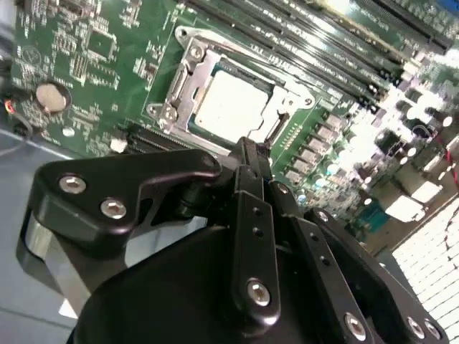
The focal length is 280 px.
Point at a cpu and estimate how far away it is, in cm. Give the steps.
Location: (229, 107)
Endpoints: (205, 95), (260, 123)
Size in pixels = √((260 − 205)² + (123 − 95)²) = 62 px
Real size ≈ 4.3 cm
Distance = focal length × real size / size in pixels = 280 × 4.3 / 62 = 19.4 cm
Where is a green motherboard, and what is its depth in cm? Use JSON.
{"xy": [85, 64], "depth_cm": 18.8}
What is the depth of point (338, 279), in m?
0.079
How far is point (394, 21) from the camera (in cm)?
16.4
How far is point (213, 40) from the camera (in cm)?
17.6
